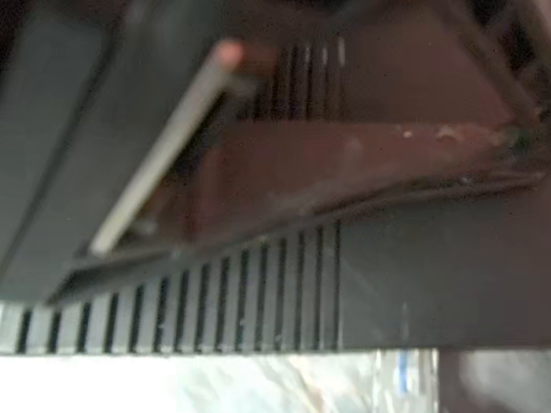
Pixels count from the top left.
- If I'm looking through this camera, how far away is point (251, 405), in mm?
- 111 mm.
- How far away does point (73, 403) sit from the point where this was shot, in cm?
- 12 cm.
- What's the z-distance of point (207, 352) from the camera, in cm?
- 9 cm.
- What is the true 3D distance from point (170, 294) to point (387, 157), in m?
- 0.04 m.
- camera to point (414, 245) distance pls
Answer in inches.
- 4 in.
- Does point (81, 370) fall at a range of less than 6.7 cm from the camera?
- No.
